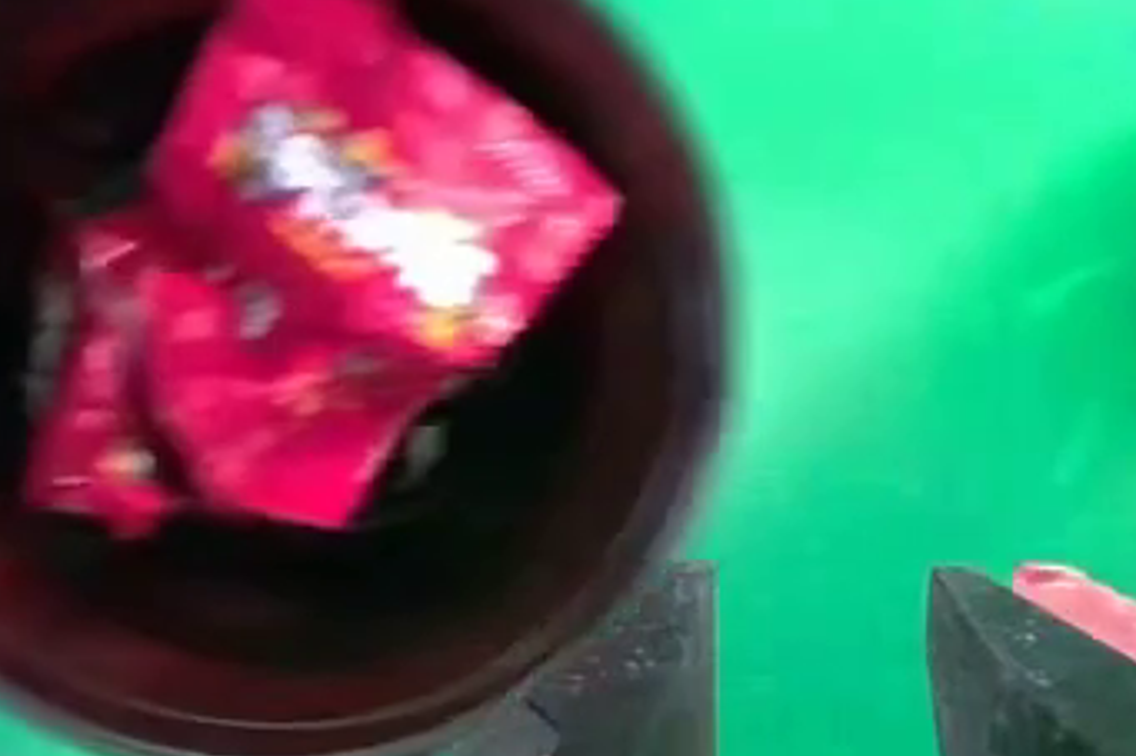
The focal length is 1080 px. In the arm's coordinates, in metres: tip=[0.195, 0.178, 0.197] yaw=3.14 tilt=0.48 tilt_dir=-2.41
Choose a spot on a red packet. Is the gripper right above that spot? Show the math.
Red packet: pixel (361, 174)
Going straight down, the gripper lands at: (564, 495)
Gap right in the image ≈ -0.039 m
Gap up in the image ≈ 0.067 m
Image right, in the arm's axes = (cos(yaw), sin(yaw)) = (cos(3.14), sin(3.14)) = (-1.000, 0.002)
Image up, in the arm's axes = (-sin(yaw), cos(yaw)) = (-0.002, -1.000)
Move = gap right × image right + gap up × image up = -0.039 × (-1.000, 0.002) + 0.067 × (-0.002, -1.000) = (0.039, -0.067) m
Goal = tip + move = (0.195, 0.178) + (0.039, -0.067) = (0.234, 0.111) m
Length of the move = √(0.039² + (-0.067)²) = 0.078 m
Lined up (within 0.02 m)? 0.078 ≥ 0.02, so no
